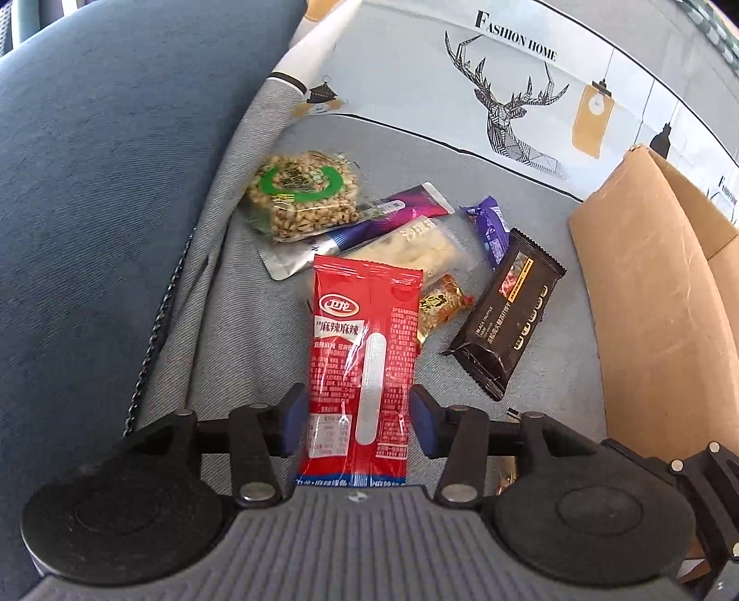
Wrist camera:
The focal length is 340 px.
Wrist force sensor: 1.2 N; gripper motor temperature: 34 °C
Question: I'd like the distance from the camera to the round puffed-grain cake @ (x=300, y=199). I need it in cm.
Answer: I'd say 21.1 cm.

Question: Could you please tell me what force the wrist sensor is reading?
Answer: The wrist force sensor reads 1.2 N.

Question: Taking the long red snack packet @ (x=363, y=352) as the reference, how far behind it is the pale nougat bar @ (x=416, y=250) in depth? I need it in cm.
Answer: The pale nougat bar @ (x=416, y=250) is farther by 4.3 cm.

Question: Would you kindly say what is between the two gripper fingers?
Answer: A red snack packet

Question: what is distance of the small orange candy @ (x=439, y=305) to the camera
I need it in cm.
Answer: Maybe 22.2 cm.

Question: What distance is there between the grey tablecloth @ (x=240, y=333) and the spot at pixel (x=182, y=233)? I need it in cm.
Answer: That's roughly 6.5 cm.

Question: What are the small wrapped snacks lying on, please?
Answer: Grey fabric

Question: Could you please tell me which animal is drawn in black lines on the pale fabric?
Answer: A deer with antlers

